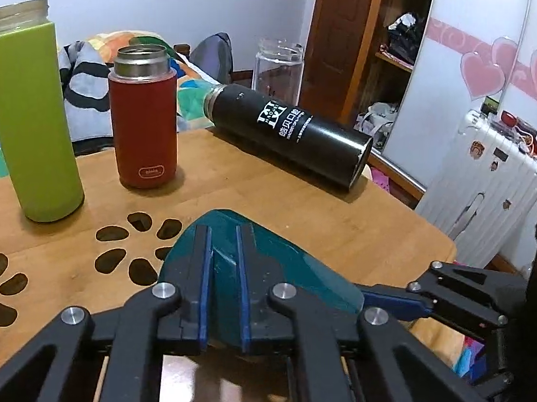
Suppose scene points in front of the lens get negative z values. Which object's z is the minimum of the two, the tall lime-green bottle at (x=18, y=48) or the red flask?
Answer:
The red flask.
Suppose two copies of the red flask slid sideways at the same speed in opposite directions. Which way, left or right, is the one that exits the photo last going?
Answer:
Right.
Would light from a torch held at the black bottle at (x=317, y=144) have to travel left or right across the picture to reach the tall lime-green bottle at (x=18, y=48)?
Answer:
Left.
If a box is put right beside the tall lime-green bottle at (x=18, y=48) on its left-hand side in the picture, is it horizontally closer to the black bottle at (x=317, y=144) than the tall lime-green bottle at (x=18, y=48) is?
Answer:
No.
Would the camera flash's light be stronger by the time it reached the tall lime-green bottle at (x=18, y=48) than at the red flask?
Answer:
Yes.
